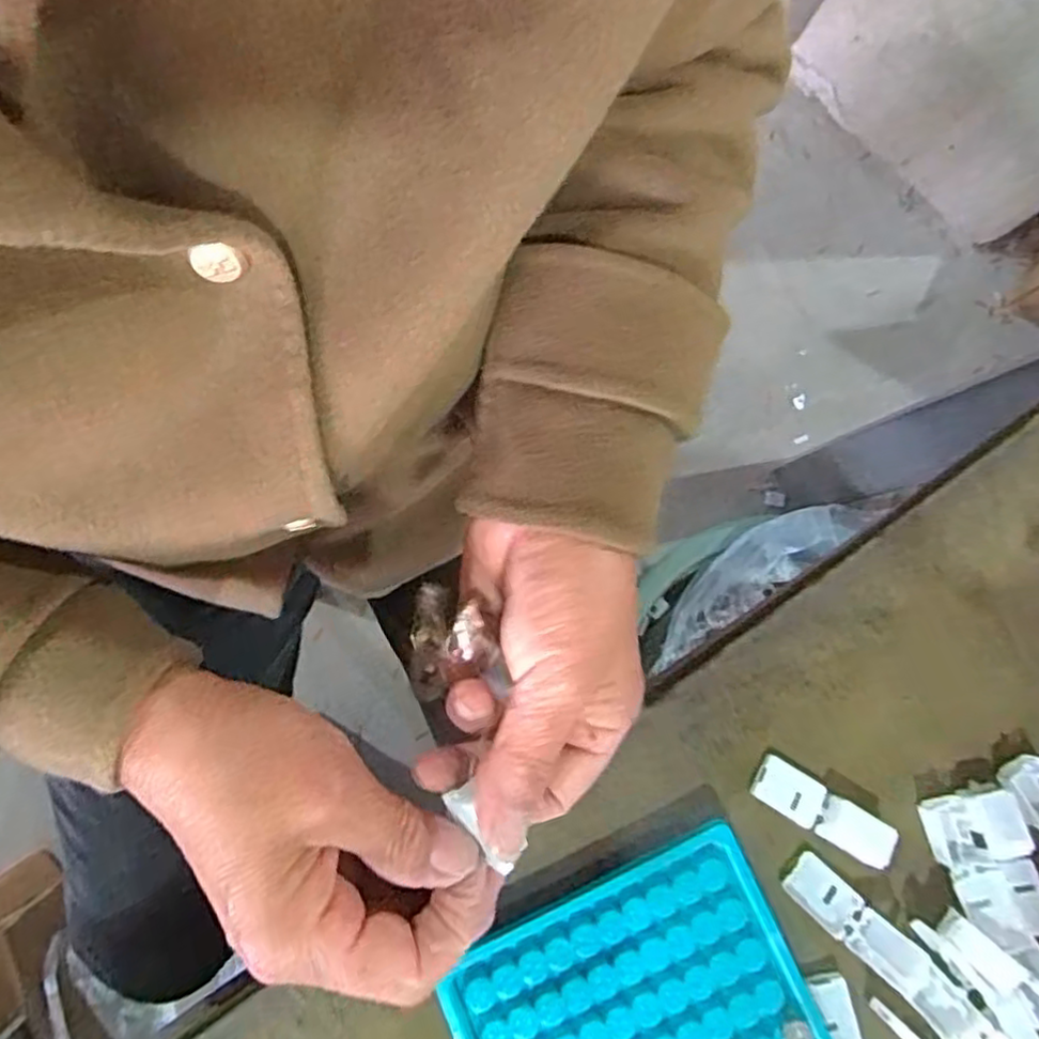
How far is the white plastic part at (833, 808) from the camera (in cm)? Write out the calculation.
Endpoints: (756, 771), (893, 857)
True span ≈ 6.7 cm
Span in pixels = √((893 - 756)² + (857 - 771)²) = 162 px
Focal length ≈ 720 px
Distance = focal length · true span / span in pixels = 720 · 6.7 / 162 = 29.8 cm
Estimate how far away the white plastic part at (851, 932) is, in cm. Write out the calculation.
Endpoints: (791, 867), (925, 987)
True span ≈ 7.2 cm
Span in pixels = √((925 - 791)² + (987 - 867)²) = 180 px
Distance = focal length · true span / span in pixels = 720 · 7.2 / 180 = 28.8 cm
